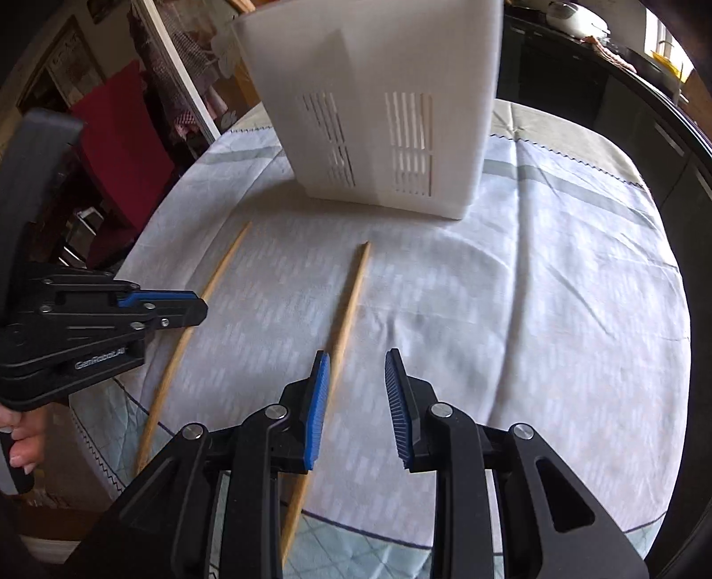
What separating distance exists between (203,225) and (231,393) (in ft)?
0.55

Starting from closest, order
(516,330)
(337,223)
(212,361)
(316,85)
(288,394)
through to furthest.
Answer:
(288,394) → (316,85) → (516,330) → (212,361) → (337,223)

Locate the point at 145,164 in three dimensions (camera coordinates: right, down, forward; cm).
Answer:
(-80.5, -50.0, 74.1)

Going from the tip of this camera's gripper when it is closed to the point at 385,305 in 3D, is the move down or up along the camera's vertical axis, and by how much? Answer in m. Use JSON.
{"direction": "up", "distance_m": 0.030}

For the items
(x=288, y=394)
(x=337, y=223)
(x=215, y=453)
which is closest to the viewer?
(x=215, y=453)

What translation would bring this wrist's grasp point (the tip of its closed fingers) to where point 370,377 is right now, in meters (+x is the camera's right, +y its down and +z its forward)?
(0.008, 0.009, 0.016)

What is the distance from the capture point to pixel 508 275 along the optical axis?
156 millimetres

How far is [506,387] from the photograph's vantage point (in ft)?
0.42

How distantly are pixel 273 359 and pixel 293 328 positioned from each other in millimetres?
23

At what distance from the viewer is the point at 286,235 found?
7.99 inches

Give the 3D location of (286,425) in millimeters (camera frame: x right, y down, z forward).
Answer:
(-21, 40, 75)

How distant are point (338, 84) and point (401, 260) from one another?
0.11 metres

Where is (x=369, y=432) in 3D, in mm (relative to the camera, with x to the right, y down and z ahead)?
(8, 73, 132)

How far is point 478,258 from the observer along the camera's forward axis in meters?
0.17

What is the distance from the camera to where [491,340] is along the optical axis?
0.14 m

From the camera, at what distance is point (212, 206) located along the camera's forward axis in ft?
0.80

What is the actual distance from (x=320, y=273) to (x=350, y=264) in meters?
0.02

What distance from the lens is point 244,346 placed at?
0.17m

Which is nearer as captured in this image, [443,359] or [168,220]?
[443,359]

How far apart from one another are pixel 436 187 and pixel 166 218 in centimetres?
28.8

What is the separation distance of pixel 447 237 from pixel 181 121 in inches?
50.48

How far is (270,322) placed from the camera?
0.17 m

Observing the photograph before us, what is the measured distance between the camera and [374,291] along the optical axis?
0.553ft

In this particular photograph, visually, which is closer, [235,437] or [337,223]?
[235,437]

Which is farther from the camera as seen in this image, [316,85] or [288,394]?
[316,85]

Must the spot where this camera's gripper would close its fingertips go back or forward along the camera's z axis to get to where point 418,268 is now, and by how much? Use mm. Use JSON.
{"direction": "forward", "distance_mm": 41}

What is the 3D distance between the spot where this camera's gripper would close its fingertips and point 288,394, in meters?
0.04
